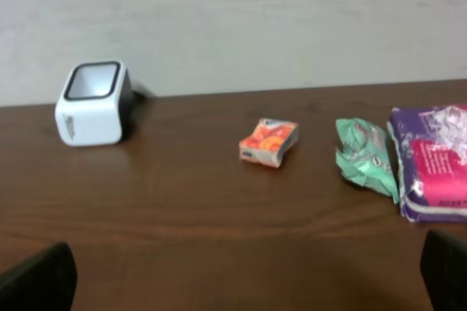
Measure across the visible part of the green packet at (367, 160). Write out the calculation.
True size ~ 5.2 cm
Edge pixels: (340, 166), (388, 156)
Size in pixels = sqrt((388 - 340)**2 + (166 - 156)**2) = 49 px
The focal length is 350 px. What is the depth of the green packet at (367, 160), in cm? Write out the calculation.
Depth = focal length * true size / size in pixels = 350 * 5.2 / 49 = 37.1 cm
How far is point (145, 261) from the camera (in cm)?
31.0
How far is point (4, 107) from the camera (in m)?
0.639
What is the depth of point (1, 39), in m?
0.581
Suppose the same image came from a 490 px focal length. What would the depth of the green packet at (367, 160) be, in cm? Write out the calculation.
Depth = focal length * true size / size in pixels = 490 * 5.2 / 49 = 52.0 cm
